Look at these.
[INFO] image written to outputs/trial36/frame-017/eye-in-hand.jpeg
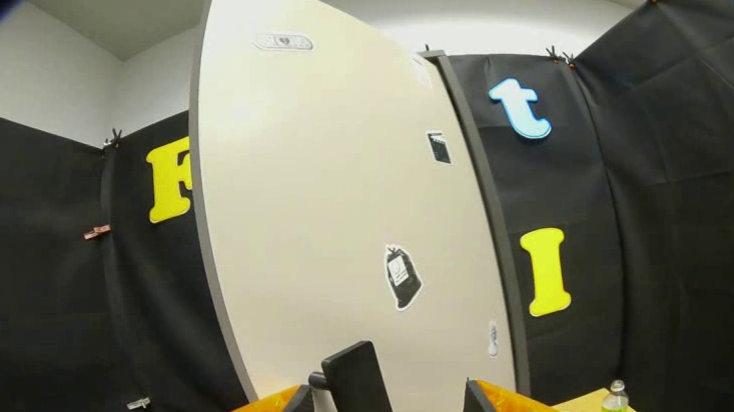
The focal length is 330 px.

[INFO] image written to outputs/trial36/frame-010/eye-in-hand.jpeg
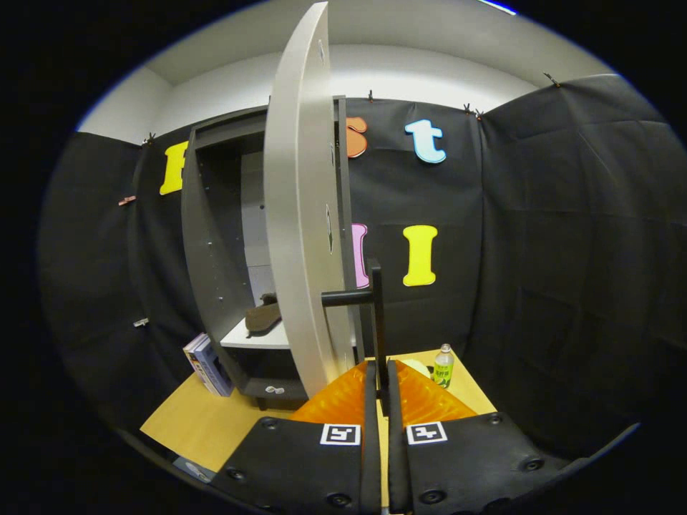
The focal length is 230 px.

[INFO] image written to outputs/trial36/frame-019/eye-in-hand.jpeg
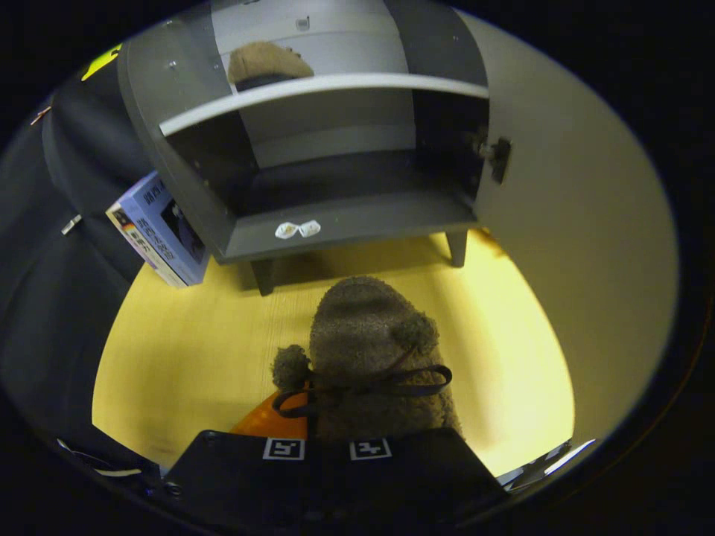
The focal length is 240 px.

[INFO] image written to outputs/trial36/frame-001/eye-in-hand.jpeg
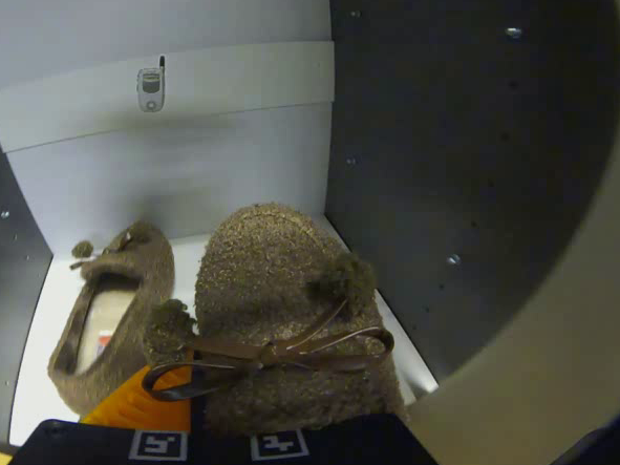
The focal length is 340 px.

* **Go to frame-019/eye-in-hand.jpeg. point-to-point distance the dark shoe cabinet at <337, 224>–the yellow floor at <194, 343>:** 0.32 m.
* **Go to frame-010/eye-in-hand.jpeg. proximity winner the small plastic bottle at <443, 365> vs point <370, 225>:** The small plastic bottle at <443, 365>.
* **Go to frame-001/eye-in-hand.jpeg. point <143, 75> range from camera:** 0.25 m.
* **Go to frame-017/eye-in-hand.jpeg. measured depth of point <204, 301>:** 0.86 m.
